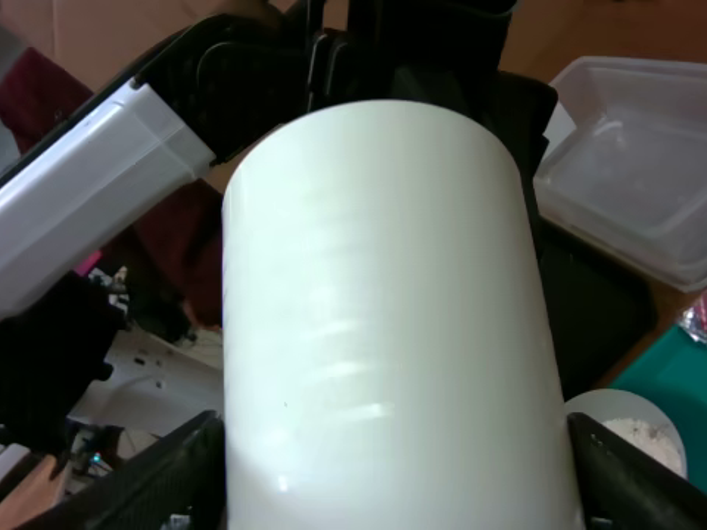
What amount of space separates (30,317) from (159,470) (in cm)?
30.8

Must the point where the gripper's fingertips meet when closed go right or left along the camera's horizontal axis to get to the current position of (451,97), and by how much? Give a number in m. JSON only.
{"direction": "right", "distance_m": 0.023}

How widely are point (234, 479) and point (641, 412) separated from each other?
0.407 m

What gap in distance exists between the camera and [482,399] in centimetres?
7.3

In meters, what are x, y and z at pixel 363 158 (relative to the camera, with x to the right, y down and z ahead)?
(0.002, -0.019, 0.086)

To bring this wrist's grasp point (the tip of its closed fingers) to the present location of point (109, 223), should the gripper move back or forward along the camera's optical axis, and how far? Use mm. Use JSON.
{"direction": "forward", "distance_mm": 176}

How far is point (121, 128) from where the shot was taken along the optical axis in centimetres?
23.6

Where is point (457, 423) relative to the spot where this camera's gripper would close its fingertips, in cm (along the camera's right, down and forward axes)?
(0.8, -1.1, -2.4)

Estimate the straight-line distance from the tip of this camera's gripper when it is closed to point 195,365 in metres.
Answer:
0.339

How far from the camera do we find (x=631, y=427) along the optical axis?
1.282ft

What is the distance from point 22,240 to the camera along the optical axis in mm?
270

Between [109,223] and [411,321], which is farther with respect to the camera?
[109,223]

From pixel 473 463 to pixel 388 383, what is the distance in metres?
0.017

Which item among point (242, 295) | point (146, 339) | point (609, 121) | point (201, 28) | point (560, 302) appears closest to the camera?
point (242, 295)

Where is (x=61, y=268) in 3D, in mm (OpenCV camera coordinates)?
(-167, 2, 286)

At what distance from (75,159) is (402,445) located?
23.8cm

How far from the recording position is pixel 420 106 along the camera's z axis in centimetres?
9.0

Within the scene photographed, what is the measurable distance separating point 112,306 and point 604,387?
1.427ft

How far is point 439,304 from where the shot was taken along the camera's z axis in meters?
0.076

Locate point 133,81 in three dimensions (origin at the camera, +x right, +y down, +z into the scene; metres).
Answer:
(-0.101, -0.084, 0.227)

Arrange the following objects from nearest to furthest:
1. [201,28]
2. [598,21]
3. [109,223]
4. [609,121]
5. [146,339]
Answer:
[201,28] < [109,223] < [146,339] < [609,121] < [598,21]

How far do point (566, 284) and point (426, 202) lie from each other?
1.696 ft

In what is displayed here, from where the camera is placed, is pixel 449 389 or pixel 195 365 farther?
pixel 195 365

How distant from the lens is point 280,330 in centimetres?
8.1

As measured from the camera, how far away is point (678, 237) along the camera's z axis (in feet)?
1.256

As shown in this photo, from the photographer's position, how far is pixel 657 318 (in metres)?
0.439

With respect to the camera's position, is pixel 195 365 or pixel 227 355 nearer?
pixel 227 355
